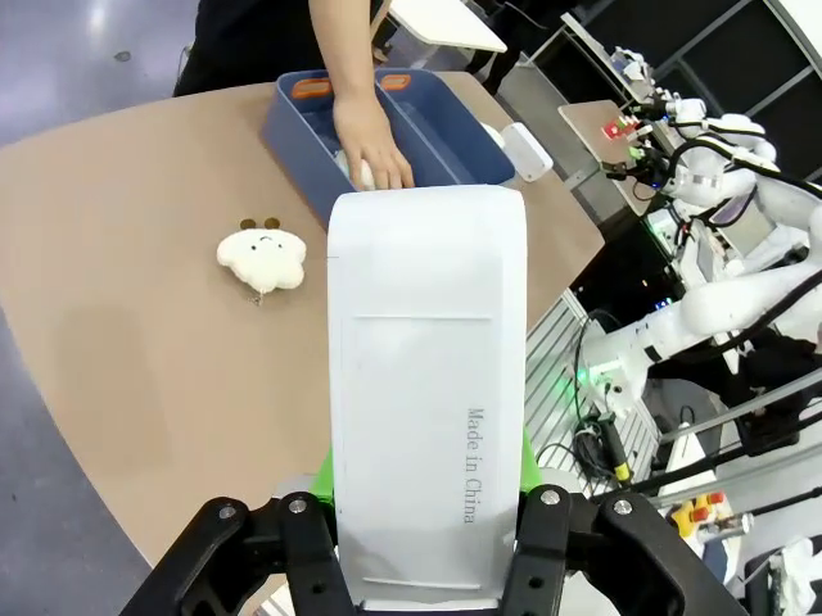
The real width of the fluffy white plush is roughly 9.4 cm.
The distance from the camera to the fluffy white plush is 49.1 cm.
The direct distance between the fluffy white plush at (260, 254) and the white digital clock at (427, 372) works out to 43.3 cm.
